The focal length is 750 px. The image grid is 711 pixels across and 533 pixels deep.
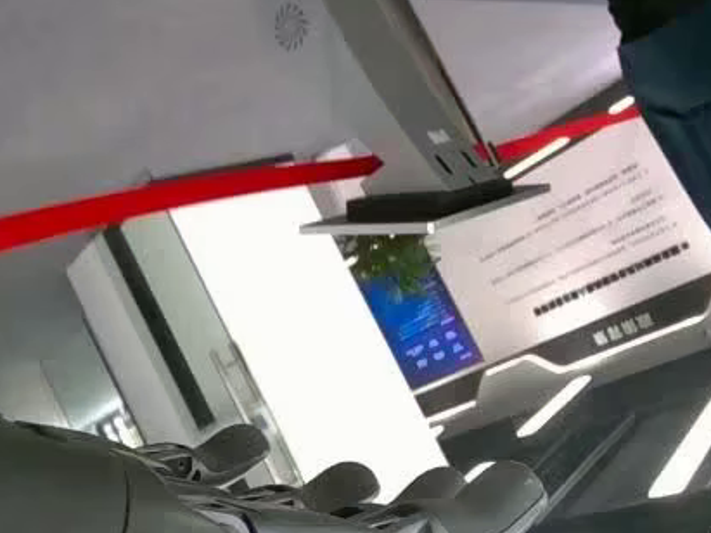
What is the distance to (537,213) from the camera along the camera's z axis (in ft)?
23.23

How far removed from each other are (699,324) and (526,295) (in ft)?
5.41

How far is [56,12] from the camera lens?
1.95m

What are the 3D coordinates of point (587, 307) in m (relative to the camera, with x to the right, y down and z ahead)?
(2.152, 0.384, 6.912)

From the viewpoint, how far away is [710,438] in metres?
3.81

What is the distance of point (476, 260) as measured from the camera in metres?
7.66

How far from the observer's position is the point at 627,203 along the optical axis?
6.49 m

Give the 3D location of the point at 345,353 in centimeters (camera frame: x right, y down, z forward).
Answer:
(-5.2, 44.0, 371.5)

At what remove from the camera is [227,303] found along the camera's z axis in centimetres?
335.9

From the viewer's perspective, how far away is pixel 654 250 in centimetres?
639.4

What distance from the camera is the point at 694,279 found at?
6.22 meters

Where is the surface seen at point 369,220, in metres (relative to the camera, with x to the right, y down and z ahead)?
(0.025, -0.082, 1.372)

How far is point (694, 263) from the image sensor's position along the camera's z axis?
620.6 centimetres
